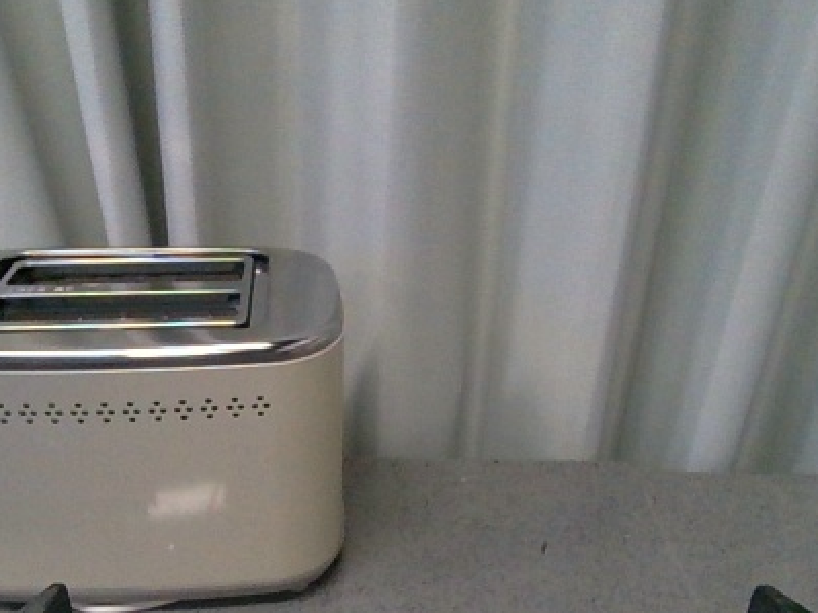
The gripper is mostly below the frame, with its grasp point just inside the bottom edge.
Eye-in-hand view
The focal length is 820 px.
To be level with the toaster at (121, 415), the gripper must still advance 28.9 cm.
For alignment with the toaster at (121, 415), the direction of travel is left.
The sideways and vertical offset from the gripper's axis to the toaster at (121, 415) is 11.4 cm left and 13.6 cm down.
